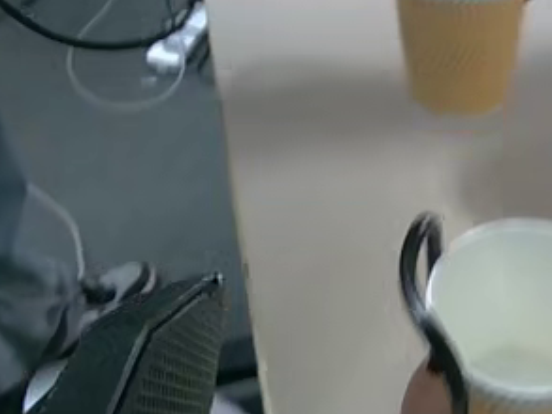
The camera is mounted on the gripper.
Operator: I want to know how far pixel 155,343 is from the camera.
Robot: Pixel 155,343 sits about 8.0 centimetres away.
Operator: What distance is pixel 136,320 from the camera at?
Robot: 8.4 centimetres or so.
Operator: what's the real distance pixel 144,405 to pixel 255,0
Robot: My estimate is 53.1 centimetres.
